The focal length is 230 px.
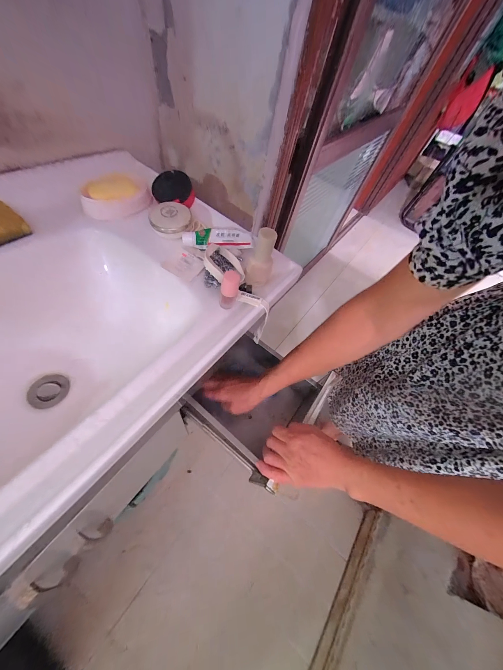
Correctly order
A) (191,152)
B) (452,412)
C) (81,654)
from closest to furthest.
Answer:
(452,412) → (191,152) → (81,654)

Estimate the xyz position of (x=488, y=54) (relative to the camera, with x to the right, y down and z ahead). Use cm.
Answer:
(134.5, -159.6, 130.7)

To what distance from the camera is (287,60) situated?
0.318 m

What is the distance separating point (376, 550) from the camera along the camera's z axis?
29.76 inches

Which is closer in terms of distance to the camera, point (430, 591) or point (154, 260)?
point (154, 260)

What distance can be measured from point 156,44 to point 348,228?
5.164 feet

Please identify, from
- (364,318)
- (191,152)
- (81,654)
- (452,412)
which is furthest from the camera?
(81,654)

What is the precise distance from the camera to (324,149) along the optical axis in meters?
0.607

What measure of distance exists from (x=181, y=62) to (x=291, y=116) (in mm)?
191

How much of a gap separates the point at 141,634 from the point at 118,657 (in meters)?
0.066

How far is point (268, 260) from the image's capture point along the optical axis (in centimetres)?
35.0

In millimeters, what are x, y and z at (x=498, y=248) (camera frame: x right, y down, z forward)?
(215, -75, 200)

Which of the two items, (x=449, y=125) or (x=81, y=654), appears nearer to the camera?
(x=81, y=654)

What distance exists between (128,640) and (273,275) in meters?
1.169

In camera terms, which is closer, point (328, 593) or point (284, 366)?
point (284, 366)

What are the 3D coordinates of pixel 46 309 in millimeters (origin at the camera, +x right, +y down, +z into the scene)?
(-343, -43, 384)

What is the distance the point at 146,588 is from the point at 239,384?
2.854 ft

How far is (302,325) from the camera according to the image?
4.320 feet

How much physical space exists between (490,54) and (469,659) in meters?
2.584

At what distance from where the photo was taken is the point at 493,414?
0.377m

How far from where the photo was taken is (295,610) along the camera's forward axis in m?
0.774

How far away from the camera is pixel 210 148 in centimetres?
44.5

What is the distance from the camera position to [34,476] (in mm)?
219
